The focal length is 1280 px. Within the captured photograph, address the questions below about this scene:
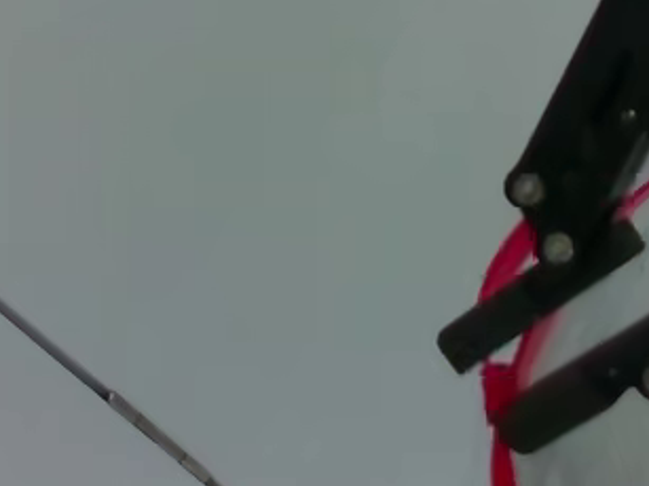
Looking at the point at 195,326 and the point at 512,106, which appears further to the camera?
the point at 512,106

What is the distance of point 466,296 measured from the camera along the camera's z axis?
51.0 centimetres

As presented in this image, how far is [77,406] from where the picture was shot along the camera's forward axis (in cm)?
38.7

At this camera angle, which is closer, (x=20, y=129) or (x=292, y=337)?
(x=20, y=129)

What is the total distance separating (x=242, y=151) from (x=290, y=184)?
24 mm

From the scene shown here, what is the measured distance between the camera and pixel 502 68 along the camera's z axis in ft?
1.778

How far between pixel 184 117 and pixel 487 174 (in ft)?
0.494

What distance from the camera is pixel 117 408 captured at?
0.397m

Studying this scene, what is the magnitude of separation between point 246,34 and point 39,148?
9.8cm

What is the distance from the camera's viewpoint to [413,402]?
48.4cm

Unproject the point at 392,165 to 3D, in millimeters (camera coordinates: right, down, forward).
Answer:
(25, -29, 491)

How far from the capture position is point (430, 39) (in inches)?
20.26

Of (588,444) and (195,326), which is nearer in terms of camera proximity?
(195,326)

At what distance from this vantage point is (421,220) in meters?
0.499

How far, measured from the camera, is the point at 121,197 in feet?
1.332

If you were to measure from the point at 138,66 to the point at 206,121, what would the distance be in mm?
32

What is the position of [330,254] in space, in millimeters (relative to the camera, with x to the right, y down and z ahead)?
(2, 4, 464)

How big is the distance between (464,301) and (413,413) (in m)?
0.052

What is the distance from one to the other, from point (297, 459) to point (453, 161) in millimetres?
141

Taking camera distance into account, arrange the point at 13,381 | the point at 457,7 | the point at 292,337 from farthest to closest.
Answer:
1. the point at 457,7
2. the point at 292,337
3. the point at 13,381

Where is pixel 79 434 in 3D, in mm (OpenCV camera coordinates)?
(-74, 58, 387)

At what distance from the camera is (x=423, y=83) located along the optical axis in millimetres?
509

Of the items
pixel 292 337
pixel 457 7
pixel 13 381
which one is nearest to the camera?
pixel 13 381
